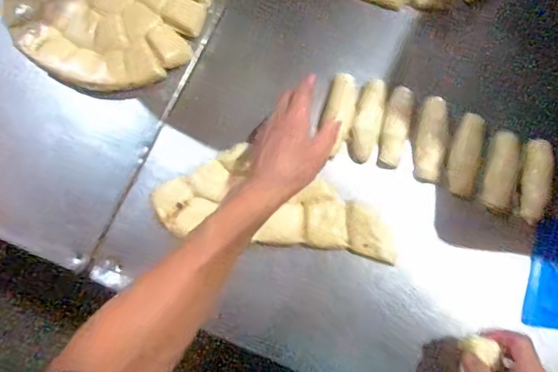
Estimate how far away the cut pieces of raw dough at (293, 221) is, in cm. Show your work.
Opposite edges: (151, 195), (390, 227)
Actual size ~ 28.9 cm
Size in the image = sqrt((390 - 151)**2 + (227 - 195)**2) = 241 px
Focal length ~ 440 px
Depth = focal length * actual size / size in the image = 440 * 28.9 / 241 = 52.8 cm
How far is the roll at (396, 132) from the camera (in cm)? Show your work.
Opposite edges: (403, 87), (388, 169)
Actual size ~ 10.5 cm
Size in the image = sqrt((403 - 388)**2 + (169 - 87)**2) = 83 px
Depth = focal length * actual size / size in the image = 440 * 10.5 / 83 = 55.7 cm
